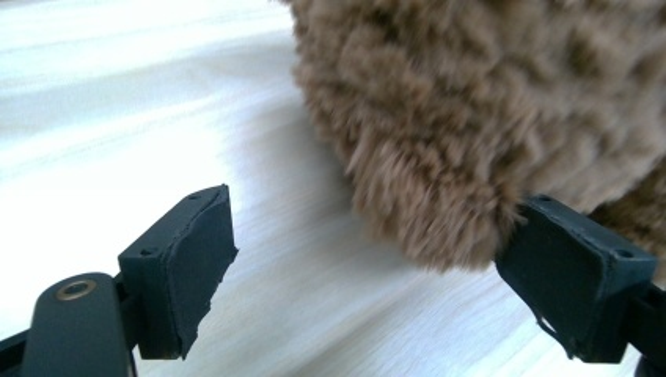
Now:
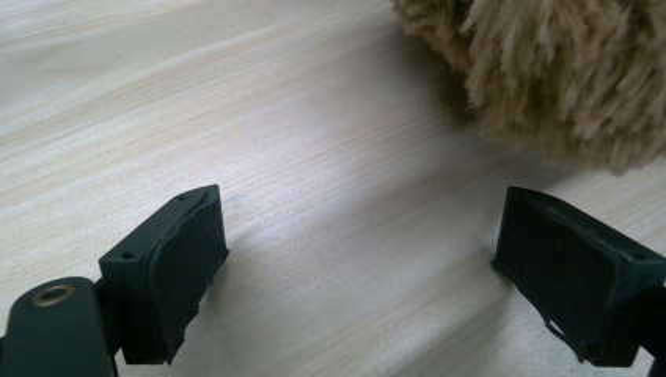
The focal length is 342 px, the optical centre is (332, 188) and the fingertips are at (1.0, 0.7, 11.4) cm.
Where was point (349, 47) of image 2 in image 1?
[274, 125]
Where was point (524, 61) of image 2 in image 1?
[378, 205]
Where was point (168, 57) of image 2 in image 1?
[107, 122]
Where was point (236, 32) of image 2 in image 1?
[175, 101]
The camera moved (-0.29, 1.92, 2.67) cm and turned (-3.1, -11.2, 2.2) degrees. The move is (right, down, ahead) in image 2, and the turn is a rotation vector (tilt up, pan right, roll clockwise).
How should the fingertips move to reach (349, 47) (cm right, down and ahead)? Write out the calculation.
Match in image 1: (274, 125)
Lens distortion: small
Corrected for the turn = (274, 125) rotated by (3.1, 11.2, -2.2) degrees = (338, 108)
Parallax in y = 108 - 47 = 61 px
Pixels from centre = 108 - 188 = -80 px
Depth = (focal length * move down - pixels from centre * move ahead) / parallax = (342 * 1.92 - (-80) * 2.67) / 61 = (656.64 - (-213.6)) / 61 = 870.24 / 61 = 14.3 cm
Right of the camera = (x - centre x) * depth / focal length = (349 - 332) * 14.3 / 342 = 0.7 cm
Down from the camera = (y - centre y) * depth / focal length = (47 - 188) * 14.3 / 342 = -5.9 cm
Offset = (right, down, depth) - fingertips = (0.7, -5.9, 14.3) - (1.0, 0.7, 11.4) = (-0.3, -6.6, 2.9) cm
Would closing now pinch that exact spot? no
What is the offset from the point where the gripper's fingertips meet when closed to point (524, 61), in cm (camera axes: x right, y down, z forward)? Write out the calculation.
Match in image 1: (378, 205)
Lens distortion: small
Corrected for the turn = (378, 205) rotated by (3.1, 11.2, -2.2) degrees = (449, 184)
Parallax in y = 184 - 61 = 123 px
Pixels from centre = 184 - 188 = -4 px
Depth = (focal length * move down - pixels from centre * move ahead) / parallax = (342 * 1.92 - (-4) * 2.67) / 123 = (656.64 - (-10.68)) / 123 = 667.32 / 123 = 5.4 cm
Right of the camera = (x - centre x) * depth / focal length = (524 - 332) * 5.4 / 342 = 3.0 cm
Down from the camera = (y - centre y) * depth / focal length = (61 - 188) * 5.4 / 342 = -2.0 cm
Offset = (right, down, depth) - fingertips = (3.0, -2.0, 5.4) - (1.0, 0.7, 11.4) = (2.0, -2.7, -6.0) cm
Would closing now pinch that exact spot? no
